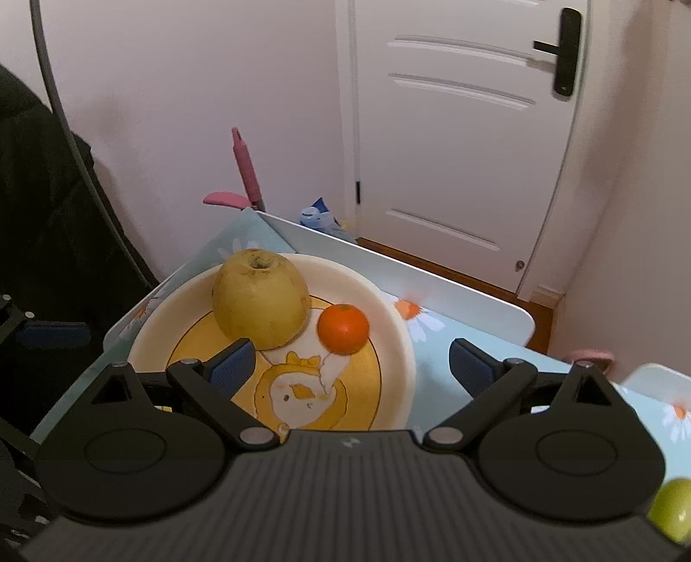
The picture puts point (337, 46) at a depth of 37.4 in.
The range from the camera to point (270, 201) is 40.0 in.
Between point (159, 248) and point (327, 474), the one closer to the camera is point (327, 474).
